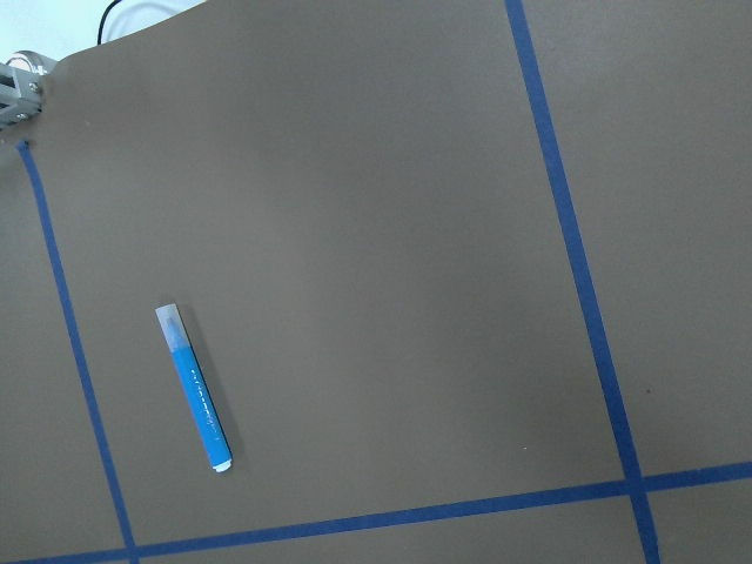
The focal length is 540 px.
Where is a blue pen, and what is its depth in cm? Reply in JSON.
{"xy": [183, 358], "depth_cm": 41.4}
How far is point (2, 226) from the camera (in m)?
0.47
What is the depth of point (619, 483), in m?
0.34
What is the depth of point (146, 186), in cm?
42.7
